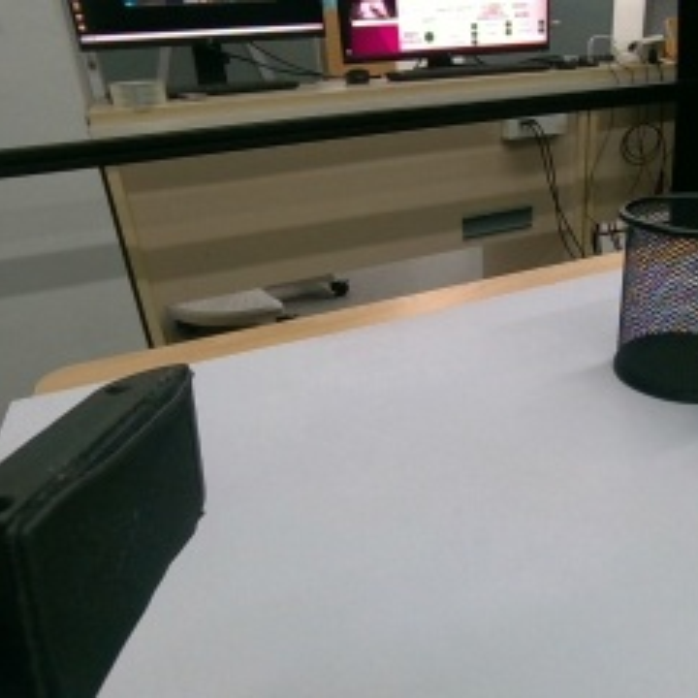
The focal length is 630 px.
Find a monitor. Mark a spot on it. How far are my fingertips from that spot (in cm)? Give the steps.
Where the fingertips would meet: at (482, 390), depth ≈ 11.4 cm
Monitor: at (394, 30), depth ≈ 170.4 cm
Ahead = object depth − fingertip depth = 170.4 − 11.4 = 159.0 cm
Right of the fingertips ≈ -10.4 cm
Down from the fingertips ≈ -87.2 cm
Distance = √(ahead² + right² + down²) = √(159.0² + (-10.4)² + (-87.2)²) = 181.6 cm
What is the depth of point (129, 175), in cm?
129.5
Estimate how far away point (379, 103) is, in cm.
141.2
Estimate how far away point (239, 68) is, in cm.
182.3
